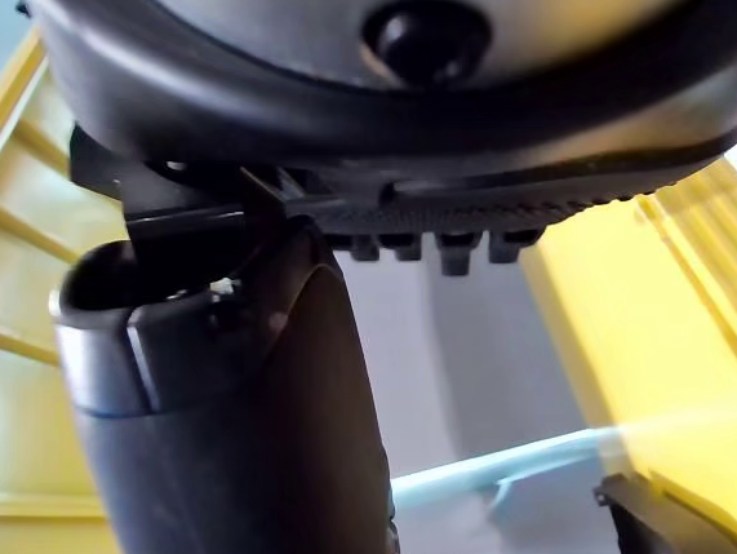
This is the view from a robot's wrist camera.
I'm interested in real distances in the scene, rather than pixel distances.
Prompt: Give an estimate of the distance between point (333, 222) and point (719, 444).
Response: 19.7cm

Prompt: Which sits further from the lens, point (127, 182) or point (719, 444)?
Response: point (719, 444)

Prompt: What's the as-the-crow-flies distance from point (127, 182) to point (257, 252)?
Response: 2.7cm

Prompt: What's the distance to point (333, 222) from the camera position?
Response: 9.0cm

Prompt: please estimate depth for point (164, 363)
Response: 5.5cm

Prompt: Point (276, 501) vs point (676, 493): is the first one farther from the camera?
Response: nope

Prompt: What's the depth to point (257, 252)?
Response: 6.6cm

